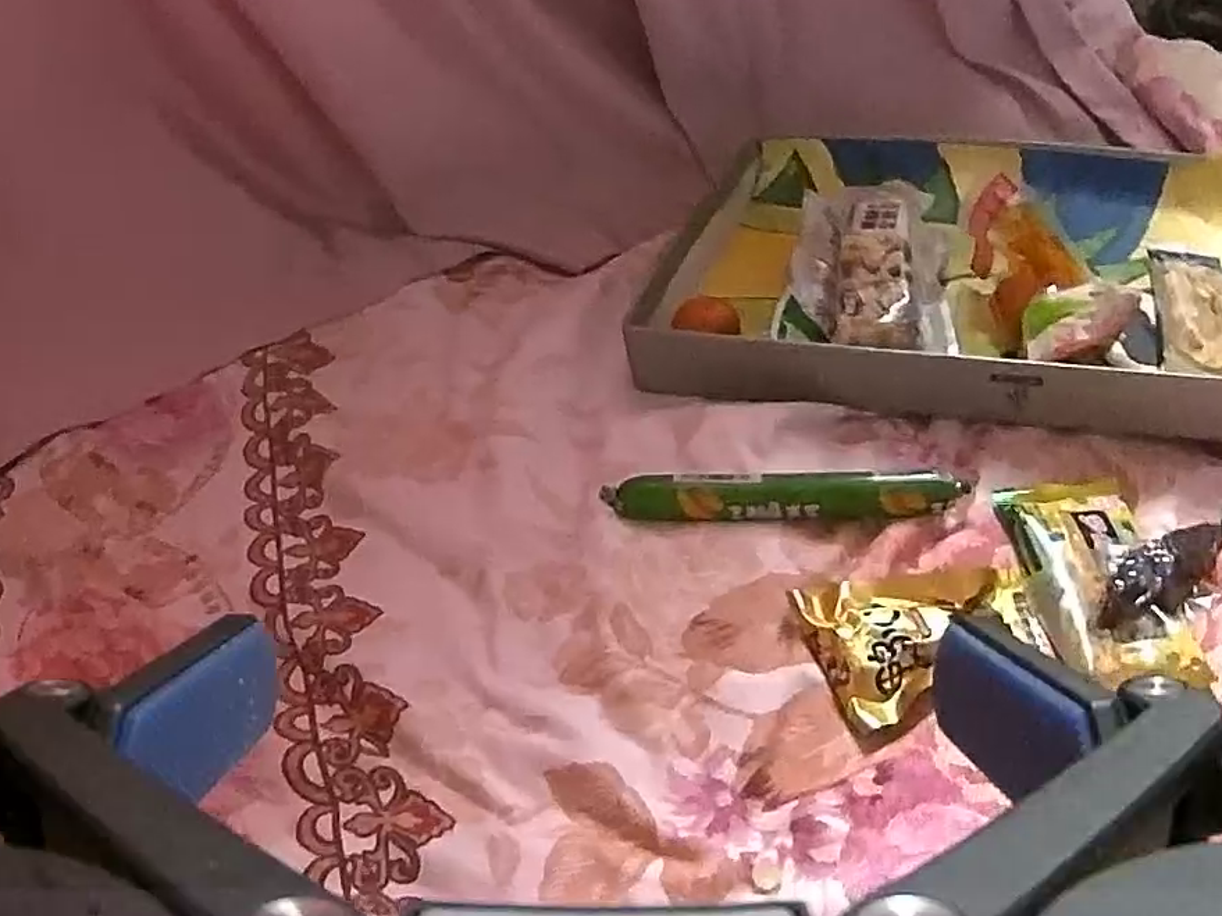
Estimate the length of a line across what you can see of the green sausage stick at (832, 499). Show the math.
Physical span ≈ 14.5 cm
Opposite edges: (602, 499), (958, 499)
Apparent span = 958 - 602 = 356 px
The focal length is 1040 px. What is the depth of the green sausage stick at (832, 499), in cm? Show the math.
Distance = focal length * physical span / apparent span = 1040 * 14.5 / 356 = 42.4 cm
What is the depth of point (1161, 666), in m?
0.311
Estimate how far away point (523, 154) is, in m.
0.676
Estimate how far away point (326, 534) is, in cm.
42.4
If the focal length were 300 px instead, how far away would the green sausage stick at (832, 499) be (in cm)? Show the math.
Distance = focal length * physical span / apparent span = 300 * 14.5 / 356 = 12.2 cm
